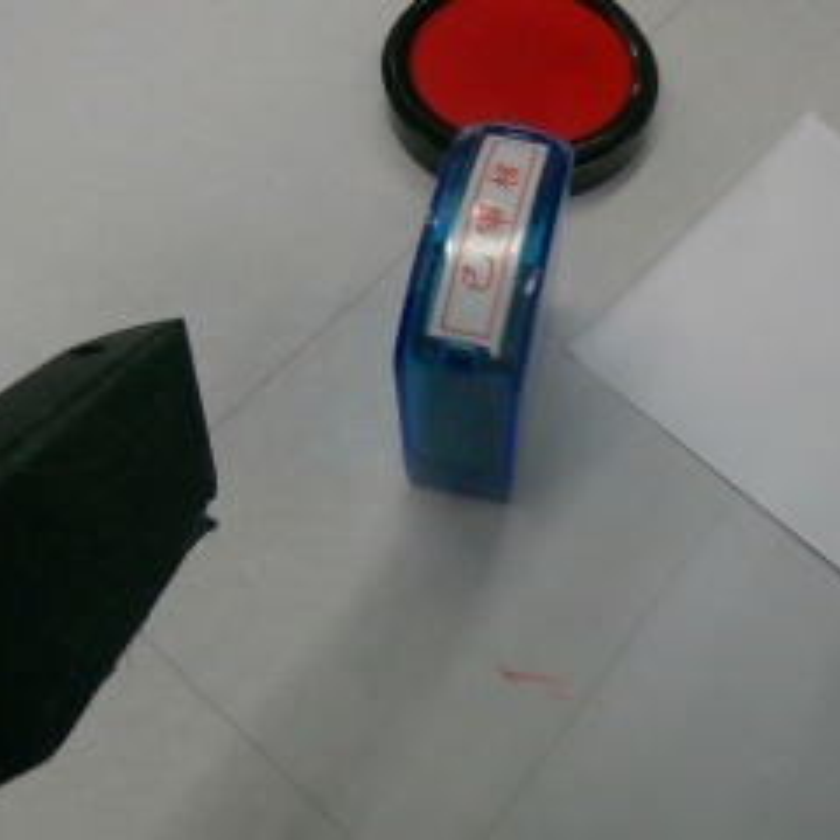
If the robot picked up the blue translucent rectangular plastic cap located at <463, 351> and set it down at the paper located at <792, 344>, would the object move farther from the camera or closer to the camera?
farther
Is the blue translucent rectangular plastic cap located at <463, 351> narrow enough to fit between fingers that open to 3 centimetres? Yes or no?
yes
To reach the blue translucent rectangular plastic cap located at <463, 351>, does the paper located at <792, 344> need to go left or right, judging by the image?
left
